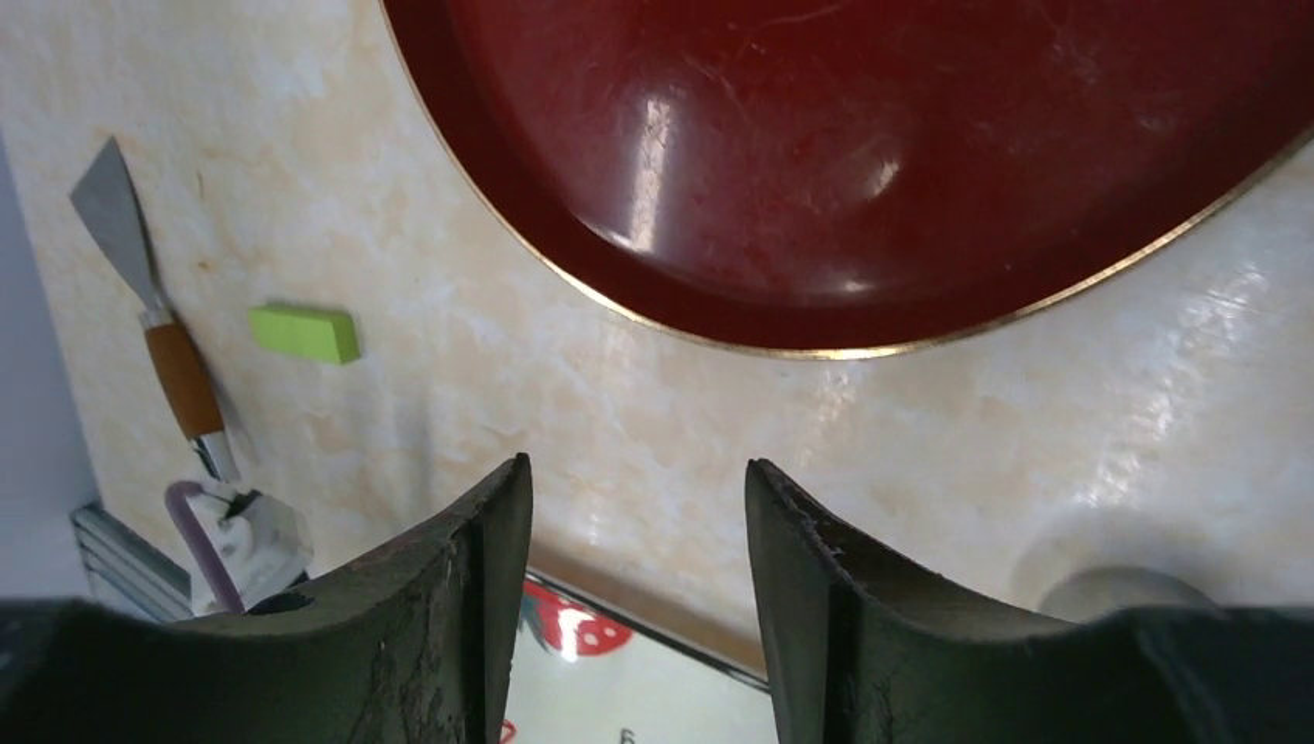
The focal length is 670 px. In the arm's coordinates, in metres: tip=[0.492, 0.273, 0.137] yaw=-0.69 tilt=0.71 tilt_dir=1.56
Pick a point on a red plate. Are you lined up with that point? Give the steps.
Red plate: pixel (868, 155)
Where the gripper would land if lowered vertically: (768, 362)
Error right in the image ≈ 0.023 m
Error up in the image ≈ 0.065 m
Image right, in the arm's axes = (cos(yaw), sin(yaw)) = (cos(-0.69), sin(-0.69)) = (0.771, -0.637)
Image up, in the arm's axes = (-sin(yaw), cos(yaw)) = (0.637, 0.771)
Move = error right · image right + error up · image up = 0.023 · (0.771, -0.637) + 0.065 · (0.637, 0.771) = (0.059, 0.035) m
Goal = tip + move = (0.492, 0.273) + (0.059, 0.035) = (0.551, 0.308) m
Length of the move = √(0.059² + 0.035²) = 0.069 m
Lined up (within 0.02 m)? 0.069 ≥ 0.02, so no
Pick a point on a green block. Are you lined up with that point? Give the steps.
Green block: pixel (307, 332)
Where the gripper would land if lowered vertically: (768, 362)
Error right in the image ≈ -0.262 m
Error up in the image ≈ -0.030 m (measured in the arm's xy plane; from this camera angle, the point appears above the landing spot)
Image right, in the arm's axes = (cos(yaw), sin(yaw)) = (cos(-0.69), sin(-0.69)) = (0.771, -0.637)
Image up, in the arm's axes = (-sin(yaw), cos(yaw)) = (0.637, 0.771)
Move = error right · image right + error up · image up = -0.262 · (0.771, -0.637) + (-0.030) · (0.637, 0.771) = (-0.221, 0.144) m
Goal = tip + move = (0.492, 0.273) + (-0.221, 0.144) = (0.271, 0.417) m
Length of the move = √((-0.221)² + 0.144²) = 0.264 m
Lined up (within 0.02 m)? 0.264 ≥ 0.02, so no
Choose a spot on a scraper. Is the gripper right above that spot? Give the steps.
Scraper: pixel (155, 310)
Where the gripper would land if lowered vertically: (768, 362)
Error right in the image ≈ -0.429 m
Error up in the image ≈ -0.039 m (measured in the arm's xy plane; from this camera angle, the point appears above the landing spot)
Image right, in the arm's axes = (cos(yaw), sin(yaw)) = (cos(-0.69), sin(-0.69)) = (0.771, -0.637)
Image up, in the arm's axes = (-sin(yaw), cos(yaw)) = (0.637, 0.771)
Move = error right · image right + error up · image up = -0.429 · (0.771, -0.637) + (-0.039) · (0.637, 0.771) = (-0.356, 0.243) m
Goal = tip + move = (0.492, 0.273) + (-0.356, 0.243) = (0.136, 0.516) m
Length of the move = √((-0.356)² + 0.243²) = 0.431 m
Lined up (within 0.02 m)? 0.431 ≥ 0.02, so no
